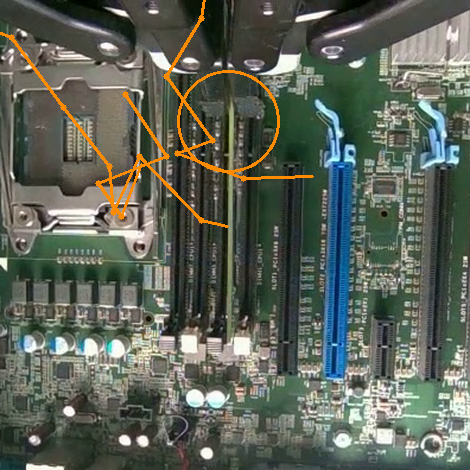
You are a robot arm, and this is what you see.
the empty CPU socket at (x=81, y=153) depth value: 0.210 m.
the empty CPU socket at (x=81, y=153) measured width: 0.051 m.
